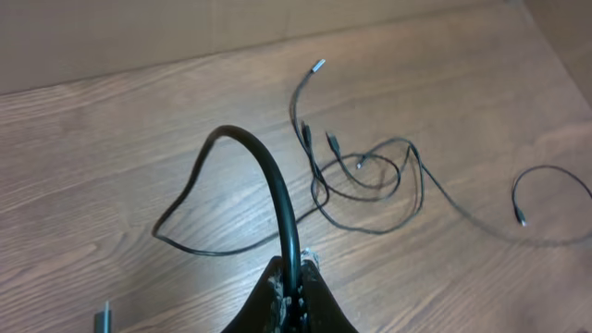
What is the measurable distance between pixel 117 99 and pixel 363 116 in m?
0.44

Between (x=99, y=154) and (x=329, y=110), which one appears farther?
(x=329, y=110)

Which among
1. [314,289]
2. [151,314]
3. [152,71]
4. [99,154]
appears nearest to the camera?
[314,289]

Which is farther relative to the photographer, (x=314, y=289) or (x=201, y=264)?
(x=201, y=264)

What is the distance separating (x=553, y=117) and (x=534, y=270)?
0.39 meters

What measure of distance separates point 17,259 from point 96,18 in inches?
13.09

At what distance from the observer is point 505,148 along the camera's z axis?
26.16 inches

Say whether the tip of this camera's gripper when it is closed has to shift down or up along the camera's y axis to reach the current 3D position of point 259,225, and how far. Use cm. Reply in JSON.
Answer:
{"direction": "down", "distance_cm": 6.0}

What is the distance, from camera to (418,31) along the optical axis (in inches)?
27.51

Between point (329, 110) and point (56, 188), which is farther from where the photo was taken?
point (329, 110)

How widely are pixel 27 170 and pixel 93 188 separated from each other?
0.295 ft

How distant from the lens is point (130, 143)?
467mm

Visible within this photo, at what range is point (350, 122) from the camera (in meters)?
0.58

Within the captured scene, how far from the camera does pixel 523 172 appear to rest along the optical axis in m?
0.66

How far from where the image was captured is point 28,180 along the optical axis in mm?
417

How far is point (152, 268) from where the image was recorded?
0.42 metres

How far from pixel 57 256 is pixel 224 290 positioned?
8.97 inches

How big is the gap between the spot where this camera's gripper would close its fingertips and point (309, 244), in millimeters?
408

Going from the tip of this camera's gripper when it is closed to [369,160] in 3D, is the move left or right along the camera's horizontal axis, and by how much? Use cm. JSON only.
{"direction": "right", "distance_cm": 13.7}

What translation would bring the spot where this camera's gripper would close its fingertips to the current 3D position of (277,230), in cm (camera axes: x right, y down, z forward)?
(-3.1, 6.9, 39.0)

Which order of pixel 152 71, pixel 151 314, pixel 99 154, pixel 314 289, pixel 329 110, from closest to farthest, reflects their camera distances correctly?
pixel 314 289 < pixel 151 314 < pixel 99 154 < pixel 152 71 < pixel 329 110

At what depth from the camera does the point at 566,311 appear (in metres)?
0.58

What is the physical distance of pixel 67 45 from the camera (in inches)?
16.08

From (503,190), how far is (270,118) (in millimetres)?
510

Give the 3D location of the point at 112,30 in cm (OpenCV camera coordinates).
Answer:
(-25.9, -19.0, 41.6)

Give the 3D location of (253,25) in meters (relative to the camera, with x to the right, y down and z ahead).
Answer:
(-0.075, -0.246, 0.522)

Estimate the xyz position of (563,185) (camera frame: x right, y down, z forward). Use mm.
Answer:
(608, 42, 677)
